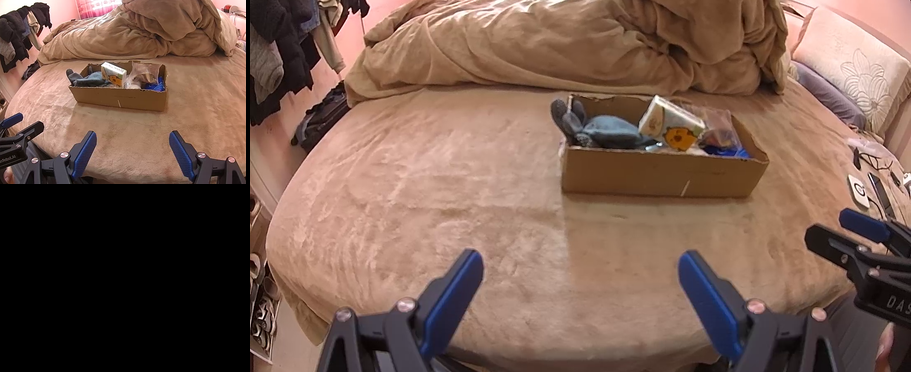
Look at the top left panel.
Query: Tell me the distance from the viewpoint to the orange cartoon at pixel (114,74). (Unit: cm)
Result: roughly 26.4 cm
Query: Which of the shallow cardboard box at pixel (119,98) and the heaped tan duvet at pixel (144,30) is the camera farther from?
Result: the heaped tan duvet
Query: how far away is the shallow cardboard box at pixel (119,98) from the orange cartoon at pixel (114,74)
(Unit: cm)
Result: roughly 5.9 cm
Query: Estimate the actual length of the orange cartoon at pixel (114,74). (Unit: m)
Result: roughly 0.069 m
